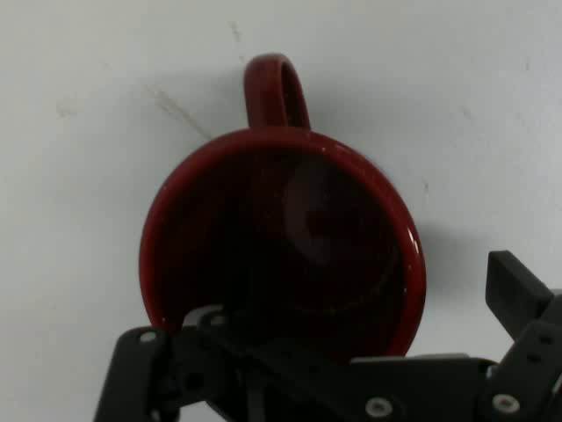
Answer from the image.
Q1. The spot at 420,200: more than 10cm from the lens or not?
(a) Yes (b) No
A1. a

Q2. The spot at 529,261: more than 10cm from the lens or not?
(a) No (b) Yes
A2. b

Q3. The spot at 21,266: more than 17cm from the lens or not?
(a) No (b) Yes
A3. b

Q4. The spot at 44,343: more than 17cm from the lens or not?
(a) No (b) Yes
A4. b

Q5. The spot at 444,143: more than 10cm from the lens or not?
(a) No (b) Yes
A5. b

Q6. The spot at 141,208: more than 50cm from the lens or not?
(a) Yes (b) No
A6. b

